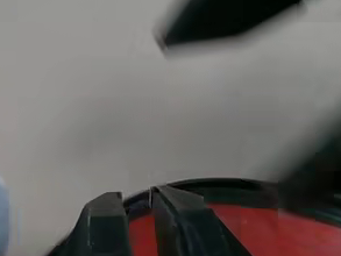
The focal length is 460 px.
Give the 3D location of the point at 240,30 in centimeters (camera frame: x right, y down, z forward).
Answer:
(2.4, -3.4, 17.0)

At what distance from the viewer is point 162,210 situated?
0.092m

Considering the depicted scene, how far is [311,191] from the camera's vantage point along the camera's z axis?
0.353ft

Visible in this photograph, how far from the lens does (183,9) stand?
0.536 feet

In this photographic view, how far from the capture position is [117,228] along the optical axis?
0.078m

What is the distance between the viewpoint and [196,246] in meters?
0.074

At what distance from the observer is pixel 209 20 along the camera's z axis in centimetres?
16.4

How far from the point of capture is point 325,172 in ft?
0.353

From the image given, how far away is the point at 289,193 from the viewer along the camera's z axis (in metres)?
0.117

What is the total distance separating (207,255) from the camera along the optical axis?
2.85 inches
